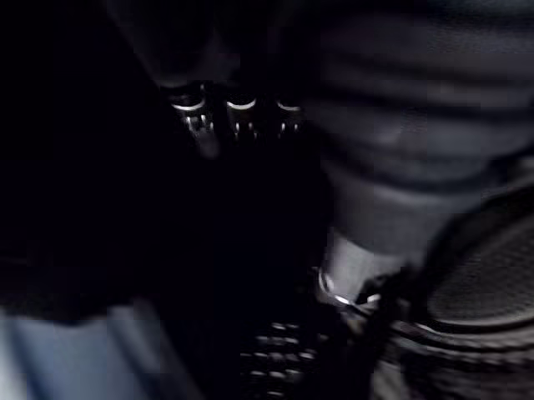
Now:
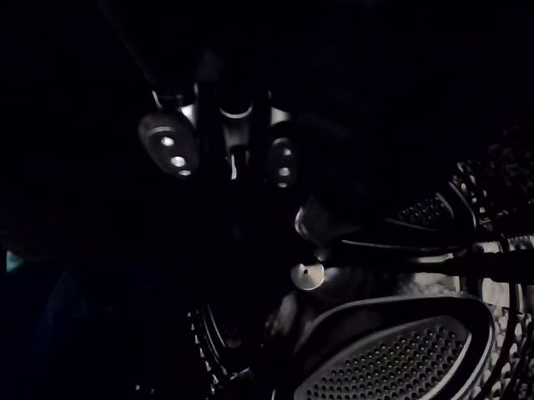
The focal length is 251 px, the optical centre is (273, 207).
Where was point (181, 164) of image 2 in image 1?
moved
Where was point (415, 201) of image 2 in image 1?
on the gripper
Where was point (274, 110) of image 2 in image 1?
moved
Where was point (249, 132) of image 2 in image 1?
moved
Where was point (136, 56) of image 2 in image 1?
on the gripper
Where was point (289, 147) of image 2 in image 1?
moved
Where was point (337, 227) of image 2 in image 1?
on the gripper
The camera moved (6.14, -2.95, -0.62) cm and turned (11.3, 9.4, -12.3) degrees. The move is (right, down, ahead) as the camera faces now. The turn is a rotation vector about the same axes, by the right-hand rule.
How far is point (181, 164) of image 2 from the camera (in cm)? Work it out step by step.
Same point in image 1: it moved, so can't triangulate
Depth ≈ 8.4 cm
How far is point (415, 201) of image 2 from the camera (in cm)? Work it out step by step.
Same point in image 1: it moves with the camera, so can't triangulate
Depth ≈ 8.4 cm
